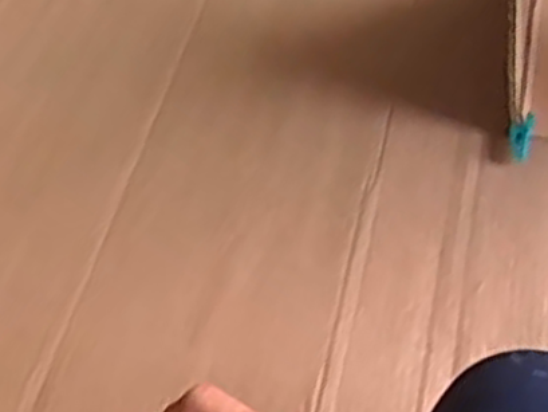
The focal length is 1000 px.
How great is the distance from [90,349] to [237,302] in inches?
4.51

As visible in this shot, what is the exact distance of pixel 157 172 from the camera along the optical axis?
87.7cm

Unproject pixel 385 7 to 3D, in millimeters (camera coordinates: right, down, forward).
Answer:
(115, -206, 1024)

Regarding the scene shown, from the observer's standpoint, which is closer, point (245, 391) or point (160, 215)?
point (245, 391)

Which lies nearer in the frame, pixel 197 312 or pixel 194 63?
pixel 197 312

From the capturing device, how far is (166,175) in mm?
875

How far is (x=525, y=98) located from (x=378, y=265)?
0.632 feet

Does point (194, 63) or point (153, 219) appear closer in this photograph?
point (153, 219)

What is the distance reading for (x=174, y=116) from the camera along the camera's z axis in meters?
0.921

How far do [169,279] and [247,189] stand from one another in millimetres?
109

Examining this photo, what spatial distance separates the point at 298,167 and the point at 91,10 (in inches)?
12.62

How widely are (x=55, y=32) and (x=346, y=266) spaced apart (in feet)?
1.401

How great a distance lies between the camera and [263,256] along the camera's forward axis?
81.7 centimetres

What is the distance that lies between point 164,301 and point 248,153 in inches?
6.59

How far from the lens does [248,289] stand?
2.621 feet

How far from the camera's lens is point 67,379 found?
2.487ft

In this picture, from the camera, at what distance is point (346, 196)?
2.791 ft

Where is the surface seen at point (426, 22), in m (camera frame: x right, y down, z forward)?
(0.154, -0.186, 0.996)

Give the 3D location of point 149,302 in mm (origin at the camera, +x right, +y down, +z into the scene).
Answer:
(-96, 74, 800)

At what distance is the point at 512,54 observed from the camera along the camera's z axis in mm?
808

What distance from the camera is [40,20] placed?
1051mm

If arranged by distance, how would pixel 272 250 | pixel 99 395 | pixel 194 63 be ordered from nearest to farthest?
pixel 99 395, pixel 272 250, pixel 194 63

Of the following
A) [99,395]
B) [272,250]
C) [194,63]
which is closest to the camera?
[99,395]
